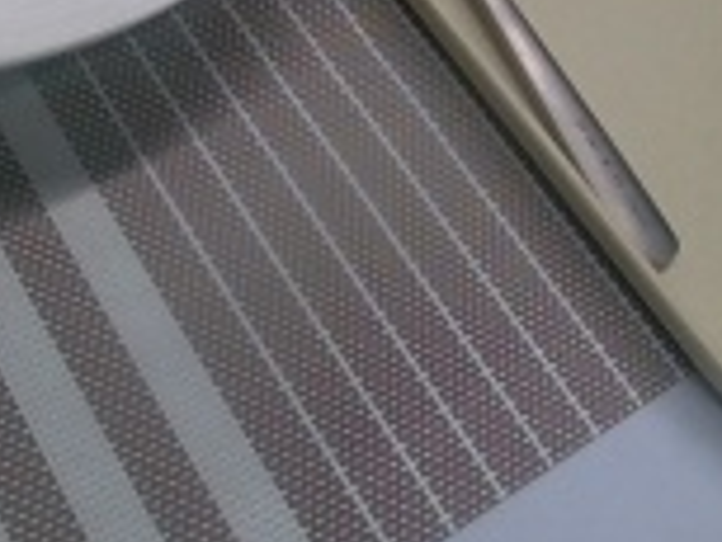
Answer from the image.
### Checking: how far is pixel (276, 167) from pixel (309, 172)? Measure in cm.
About 0.7 cm.

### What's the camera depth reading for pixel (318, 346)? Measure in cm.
About 20.6 cm.

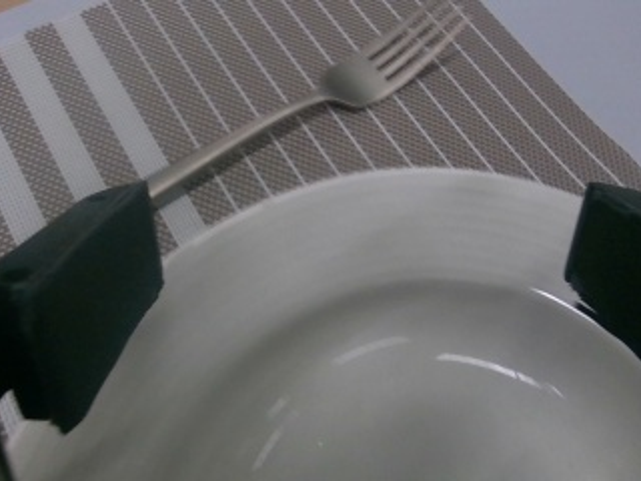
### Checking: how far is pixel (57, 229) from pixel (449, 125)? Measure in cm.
About 14.3 cm.

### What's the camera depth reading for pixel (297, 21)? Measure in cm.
About 18.5 cm.

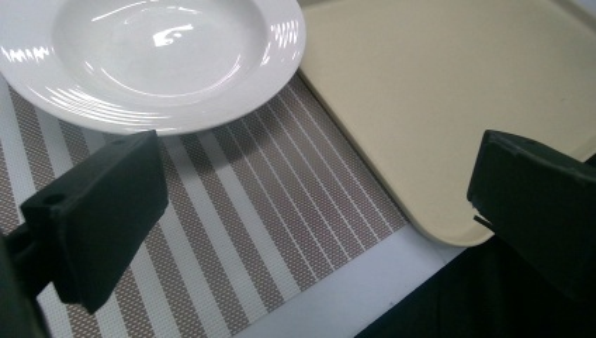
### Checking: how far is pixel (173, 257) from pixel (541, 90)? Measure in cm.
About 36.3 cm.

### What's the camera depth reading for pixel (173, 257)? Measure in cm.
About 17.9 cm.

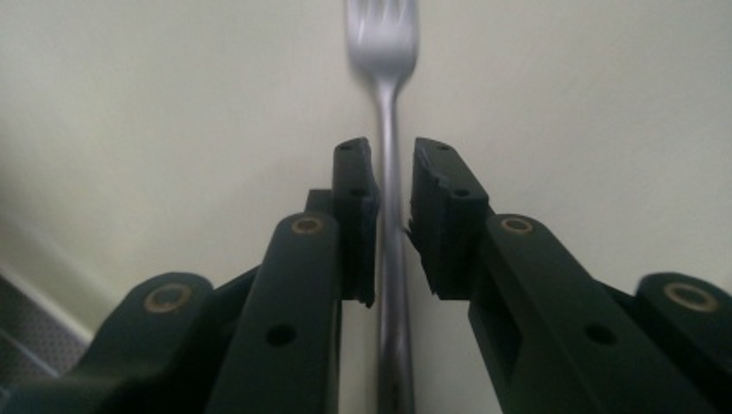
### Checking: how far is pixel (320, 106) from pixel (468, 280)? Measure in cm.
About 7.5 cm.

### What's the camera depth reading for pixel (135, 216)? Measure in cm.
About 11.8 cm.

